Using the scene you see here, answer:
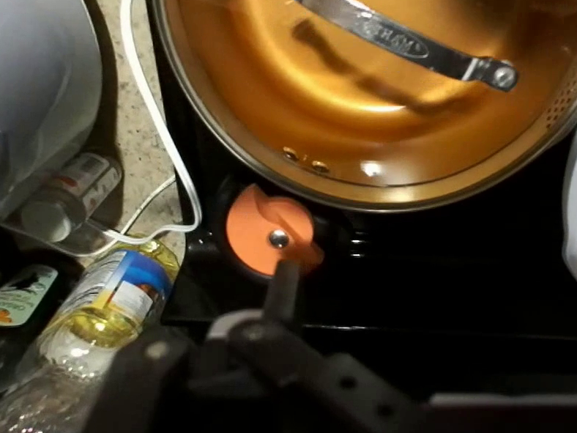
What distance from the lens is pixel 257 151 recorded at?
0.317 metres

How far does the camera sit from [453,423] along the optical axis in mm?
85

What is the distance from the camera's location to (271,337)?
0.114 metres

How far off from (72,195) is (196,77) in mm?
227

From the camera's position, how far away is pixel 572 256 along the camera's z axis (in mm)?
345

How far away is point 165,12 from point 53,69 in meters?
0.161

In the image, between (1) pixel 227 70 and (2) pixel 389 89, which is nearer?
(1) pixel 227 70

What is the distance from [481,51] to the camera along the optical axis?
0.386 meters

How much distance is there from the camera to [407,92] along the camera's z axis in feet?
1.347

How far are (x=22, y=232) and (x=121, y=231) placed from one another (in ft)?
0.335

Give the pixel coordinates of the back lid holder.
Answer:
(261, 228)

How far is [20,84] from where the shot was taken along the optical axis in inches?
14.26

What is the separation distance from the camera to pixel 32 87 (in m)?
0.375

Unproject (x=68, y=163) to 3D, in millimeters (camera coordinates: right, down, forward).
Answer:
(-196, -48, 509)

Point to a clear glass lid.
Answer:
(400,137)

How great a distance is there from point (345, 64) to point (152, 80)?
0.557 feet

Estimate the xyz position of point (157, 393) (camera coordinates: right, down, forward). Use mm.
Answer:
(-23, 31, 98)

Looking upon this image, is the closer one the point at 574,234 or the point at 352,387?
the point at 352,387

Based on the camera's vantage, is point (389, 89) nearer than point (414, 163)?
No
